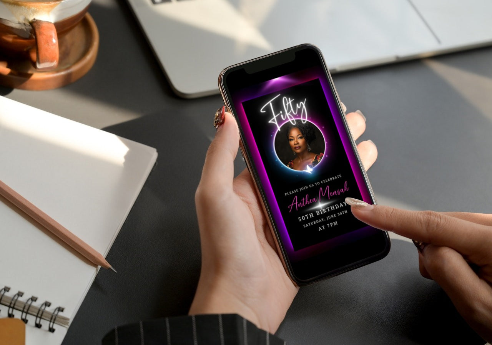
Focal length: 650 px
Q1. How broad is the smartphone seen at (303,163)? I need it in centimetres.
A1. 6.5 centimetres

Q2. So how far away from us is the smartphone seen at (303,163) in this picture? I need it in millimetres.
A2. 404 millimetres

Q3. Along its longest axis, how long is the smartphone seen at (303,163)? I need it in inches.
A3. 5.5 inches

